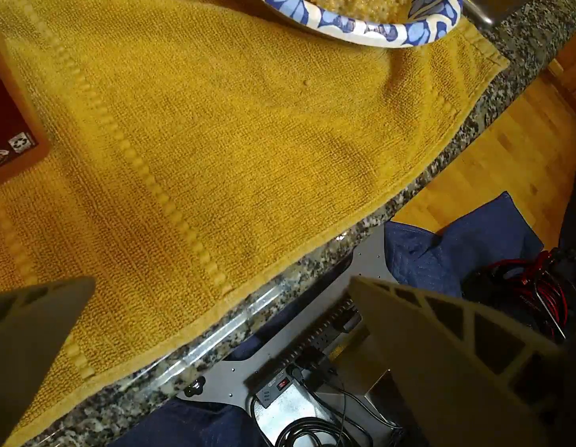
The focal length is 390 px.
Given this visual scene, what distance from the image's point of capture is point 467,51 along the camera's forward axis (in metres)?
0.287

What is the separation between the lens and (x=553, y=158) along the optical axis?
160.2cm

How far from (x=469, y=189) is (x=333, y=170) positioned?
132.5cm

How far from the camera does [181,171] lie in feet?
0.645

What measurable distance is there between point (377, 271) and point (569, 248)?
2.937 feet

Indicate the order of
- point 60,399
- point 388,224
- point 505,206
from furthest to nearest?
point 505,206 → point 388,224 → point 60,399

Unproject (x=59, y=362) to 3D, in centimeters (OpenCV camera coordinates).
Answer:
(-9.8, 6.4, 15.6)

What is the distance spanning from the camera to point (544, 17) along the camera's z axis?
0.353m

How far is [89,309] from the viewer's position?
0.545 ft

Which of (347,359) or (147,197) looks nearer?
(147,197)

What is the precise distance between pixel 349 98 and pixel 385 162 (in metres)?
0.046

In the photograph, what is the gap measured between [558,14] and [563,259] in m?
1.201

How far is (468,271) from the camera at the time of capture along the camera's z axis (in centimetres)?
128.2

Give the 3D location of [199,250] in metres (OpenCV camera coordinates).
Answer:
(-0.043, 0.014, 0.189)

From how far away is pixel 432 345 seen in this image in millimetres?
84

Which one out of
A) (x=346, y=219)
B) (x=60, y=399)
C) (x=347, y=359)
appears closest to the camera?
(x=60, y=399)

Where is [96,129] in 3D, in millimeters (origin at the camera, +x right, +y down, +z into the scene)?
(-100, -49, 187)

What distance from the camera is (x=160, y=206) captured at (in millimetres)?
188

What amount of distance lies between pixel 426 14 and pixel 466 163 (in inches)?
51.66

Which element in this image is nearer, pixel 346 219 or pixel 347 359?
pixel 346 219

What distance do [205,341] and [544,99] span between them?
6.568 feet

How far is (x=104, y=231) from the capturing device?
176 millimetres

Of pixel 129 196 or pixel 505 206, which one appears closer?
pixel 129 196
